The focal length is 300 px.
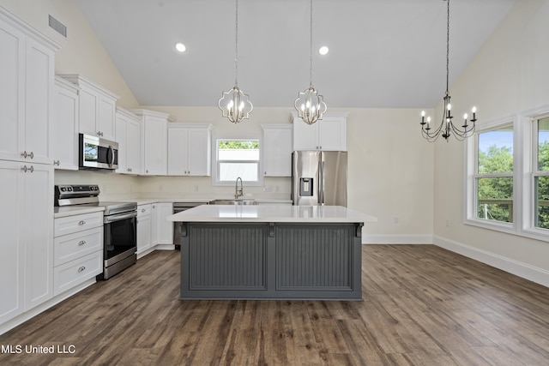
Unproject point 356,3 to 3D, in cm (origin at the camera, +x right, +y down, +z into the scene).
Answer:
(119, -261, 431)

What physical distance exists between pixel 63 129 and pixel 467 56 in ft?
19.8

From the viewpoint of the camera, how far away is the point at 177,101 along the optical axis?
590 centimetres

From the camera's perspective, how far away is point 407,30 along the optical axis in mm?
4645

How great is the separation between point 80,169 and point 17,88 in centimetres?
146

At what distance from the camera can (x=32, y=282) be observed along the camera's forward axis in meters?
2.56

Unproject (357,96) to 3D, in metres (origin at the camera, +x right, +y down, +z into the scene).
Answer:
(1.61, -1.69, 5.77)

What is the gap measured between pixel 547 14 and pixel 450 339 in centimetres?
401

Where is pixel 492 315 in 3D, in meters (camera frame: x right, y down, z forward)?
(2.03, 1.23, 2.75)

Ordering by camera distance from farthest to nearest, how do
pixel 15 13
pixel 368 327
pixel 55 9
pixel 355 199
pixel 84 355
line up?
pixel 355 199 > pixel 55 9 > pixel 15 13 > pixel 368 327 > pixel 84 355

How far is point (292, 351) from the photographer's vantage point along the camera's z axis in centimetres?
213

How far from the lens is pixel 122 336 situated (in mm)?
2330

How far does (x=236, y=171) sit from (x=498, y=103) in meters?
4.50

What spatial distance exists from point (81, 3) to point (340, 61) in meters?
4.08

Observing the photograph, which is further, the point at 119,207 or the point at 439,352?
the point at 119,207

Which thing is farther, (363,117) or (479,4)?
(363,117)

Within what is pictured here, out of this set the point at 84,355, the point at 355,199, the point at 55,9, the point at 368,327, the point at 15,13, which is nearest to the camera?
the point at 84,355

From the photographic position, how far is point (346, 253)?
10.1ft

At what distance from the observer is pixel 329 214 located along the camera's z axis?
119 inches

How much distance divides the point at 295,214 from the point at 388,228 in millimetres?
3739

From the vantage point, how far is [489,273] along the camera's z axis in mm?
4023

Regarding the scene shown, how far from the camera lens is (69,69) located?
406 centimetres

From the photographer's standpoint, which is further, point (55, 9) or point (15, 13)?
point (55, 9)
